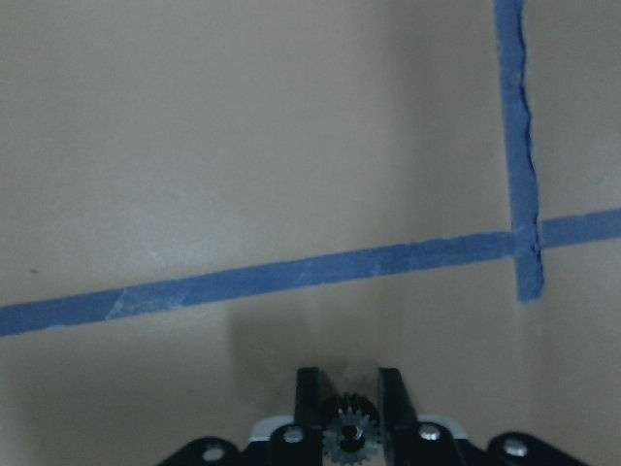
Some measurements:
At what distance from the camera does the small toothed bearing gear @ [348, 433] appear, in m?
roughly 0.15 m
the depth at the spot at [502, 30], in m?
roughly 0.14 m
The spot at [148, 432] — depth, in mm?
roughly 156 mm
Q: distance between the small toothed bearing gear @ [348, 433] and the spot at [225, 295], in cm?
roughly 6 cm
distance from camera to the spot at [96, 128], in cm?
roughly 14 cm
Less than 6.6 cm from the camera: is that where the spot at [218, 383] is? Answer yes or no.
no
